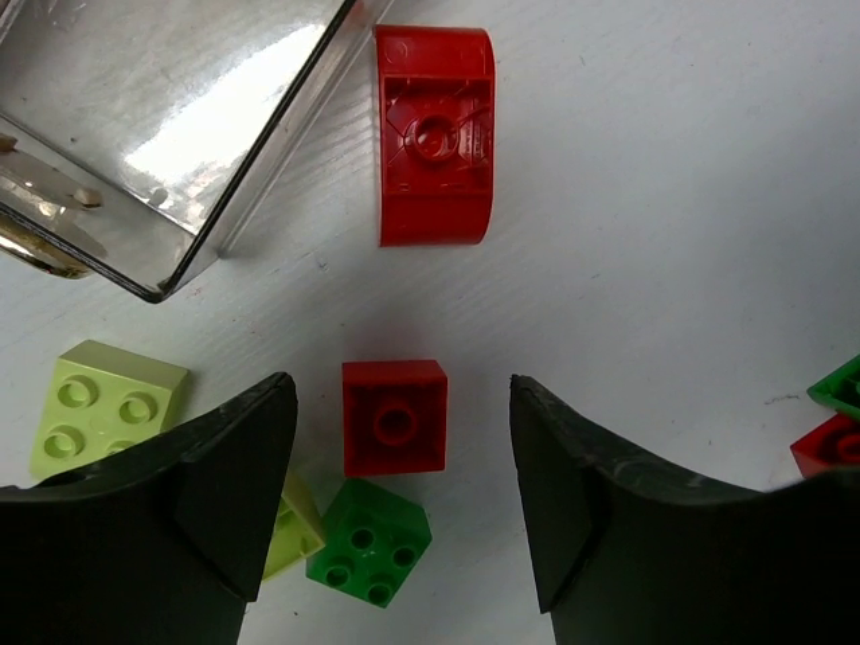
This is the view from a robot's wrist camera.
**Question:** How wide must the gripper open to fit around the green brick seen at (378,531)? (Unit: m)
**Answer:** 0.033 m

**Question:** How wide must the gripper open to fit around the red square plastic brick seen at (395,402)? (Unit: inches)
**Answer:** 1.3 in

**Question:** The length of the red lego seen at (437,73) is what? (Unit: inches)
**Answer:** 2.3 in

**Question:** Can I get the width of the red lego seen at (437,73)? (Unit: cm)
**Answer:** 3.1 cm

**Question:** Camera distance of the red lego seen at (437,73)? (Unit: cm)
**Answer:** 14.1 cm

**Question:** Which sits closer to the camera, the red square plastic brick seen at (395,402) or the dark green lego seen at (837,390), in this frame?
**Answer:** The red square plastic brick

